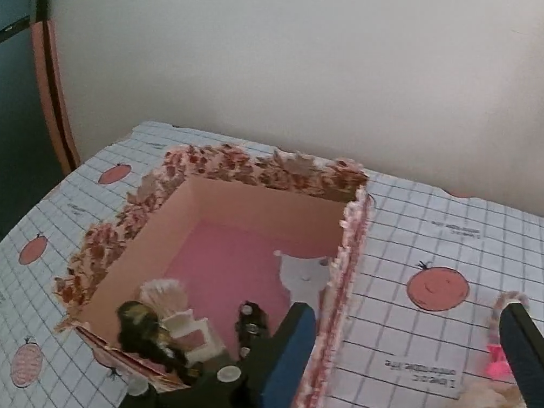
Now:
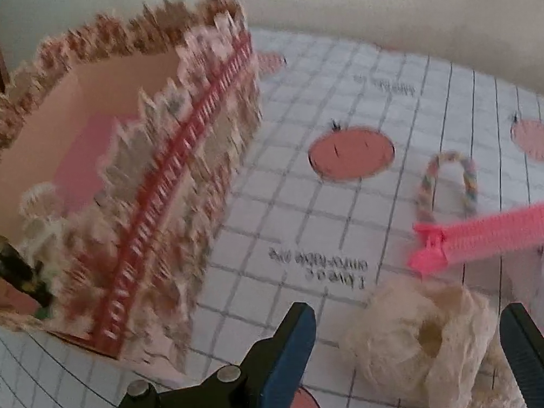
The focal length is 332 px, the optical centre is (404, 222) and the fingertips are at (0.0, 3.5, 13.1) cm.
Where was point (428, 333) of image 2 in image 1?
out of view
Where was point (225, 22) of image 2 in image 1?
[361, 192]
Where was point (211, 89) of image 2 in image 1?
[354, 246]
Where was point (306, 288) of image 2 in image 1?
[414, 387]
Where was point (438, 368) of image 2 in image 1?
out of view
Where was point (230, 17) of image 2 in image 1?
[362, 186]
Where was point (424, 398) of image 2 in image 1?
out of view
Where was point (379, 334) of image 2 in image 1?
out of view
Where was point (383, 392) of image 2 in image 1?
out of view
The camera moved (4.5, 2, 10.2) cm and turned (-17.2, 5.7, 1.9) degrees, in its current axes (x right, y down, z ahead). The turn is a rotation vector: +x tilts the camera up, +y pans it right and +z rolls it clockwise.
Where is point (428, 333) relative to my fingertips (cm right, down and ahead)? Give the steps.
In image 1: out of view, so can't triangulate
Estimated depth ≈ 16.3 cm
Right of the camera ≈ 1.2 cm
Down from the camera ≈ 5.7 cm
From the fingertips = (right, down, depth) - fingertips = (1.2, 5.7, 16.3) - (0.0, 3.5, 13.1) = (1.2, 2.2, 3.2) cm
If I closed now, would that point be between the fingertips? no
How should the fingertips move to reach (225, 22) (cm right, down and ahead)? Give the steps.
In image 1: (361, 192)
Lens distortion: too large to triangulate
Estimated depth ≈ 15.7 cm
Right of the camera ≈ -11.2 cm
Down from the camera ≈ -12.5 cm
From the fingertips = (right, down, depth) - fingertips = (-11.2, -12.5, 15.7) - (0.0, 3.5, 13.1) = (-11.2, -16.0, 2.6) cm
If I closed now, would that point be between the fingertips? no
